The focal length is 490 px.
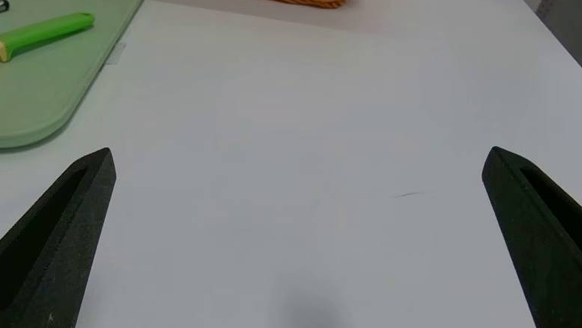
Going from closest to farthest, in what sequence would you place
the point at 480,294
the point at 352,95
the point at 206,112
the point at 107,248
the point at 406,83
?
1. the point at 107,248
2. the point at 480,294
3. the point at 206,112
4. the point at 352,95
5. the point at 406,83

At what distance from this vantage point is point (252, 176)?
264 mm

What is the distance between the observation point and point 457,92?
14.89 inches

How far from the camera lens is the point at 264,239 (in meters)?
0.23

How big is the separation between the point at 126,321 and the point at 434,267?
0.15 metres

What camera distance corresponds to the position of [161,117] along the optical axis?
0.942 ft

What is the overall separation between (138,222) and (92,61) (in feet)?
0.48

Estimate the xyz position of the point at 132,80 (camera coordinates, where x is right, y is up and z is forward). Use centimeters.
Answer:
(-10.3, 5.4, 30.9)

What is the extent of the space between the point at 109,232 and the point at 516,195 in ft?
0.57

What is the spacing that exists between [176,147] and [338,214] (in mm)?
97

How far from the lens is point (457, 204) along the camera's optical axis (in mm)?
280

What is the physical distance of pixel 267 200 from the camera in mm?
253

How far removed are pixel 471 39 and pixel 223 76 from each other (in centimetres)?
25.1

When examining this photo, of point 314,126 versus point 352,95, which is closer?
point 314,126

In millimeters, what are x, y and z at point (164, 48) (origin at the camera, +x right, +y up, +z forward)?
(-92, 84, 347)

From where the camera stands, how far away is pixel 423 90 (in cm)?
37.1

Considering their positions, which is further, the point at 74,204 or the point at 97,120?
the point at 97,120

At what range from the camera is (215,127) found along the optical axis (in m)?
0.29

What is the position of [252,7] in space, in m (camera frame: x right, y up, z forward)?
(-0.034, 0.138, 0.430)

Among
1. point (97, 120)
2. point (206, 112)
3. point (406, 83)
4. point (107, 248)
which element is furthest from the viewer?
point (406, 83)

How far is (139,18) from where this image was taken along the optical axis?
37.5 cm

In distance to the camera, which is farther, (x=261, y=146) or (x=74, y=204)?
(x=261, y=146)

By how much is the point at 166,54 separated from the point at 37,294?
29.1 cm
